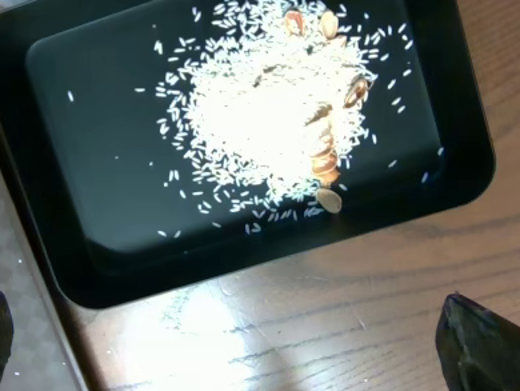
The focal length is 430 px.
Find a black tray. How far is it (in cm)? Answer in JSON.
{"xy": [63, 268], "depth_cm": 27.6}
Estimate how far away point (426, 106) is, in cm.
28.5
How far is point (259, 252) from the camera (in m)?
0.283
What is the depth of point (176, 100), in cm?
28.9
